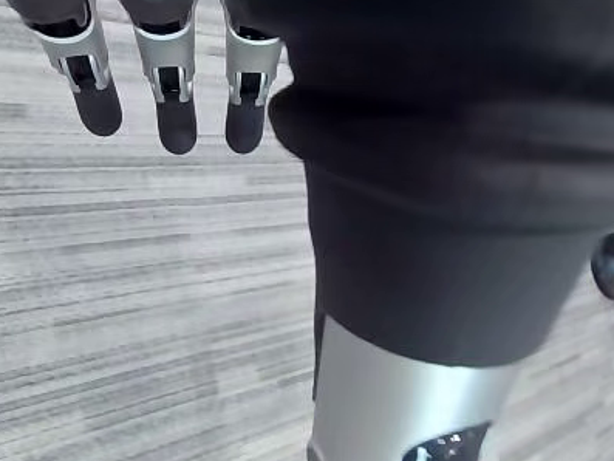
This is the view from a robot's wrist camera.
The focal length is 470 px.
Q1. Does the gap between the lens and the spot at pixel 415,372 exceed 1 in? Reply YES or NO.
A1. YES

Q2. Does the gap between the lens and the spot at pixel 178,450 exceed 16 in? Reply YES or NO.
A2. YES

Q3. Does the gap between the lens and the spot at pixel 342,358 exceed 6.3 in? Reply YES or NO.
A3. NO

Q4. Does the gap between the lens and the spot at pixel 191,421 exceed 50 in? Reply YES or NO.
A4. NO

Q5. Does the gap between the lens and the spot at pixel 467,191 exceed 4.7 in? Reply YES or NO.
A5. NO

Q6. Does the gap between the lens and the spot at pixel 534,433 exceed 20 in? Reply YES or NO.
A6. YES

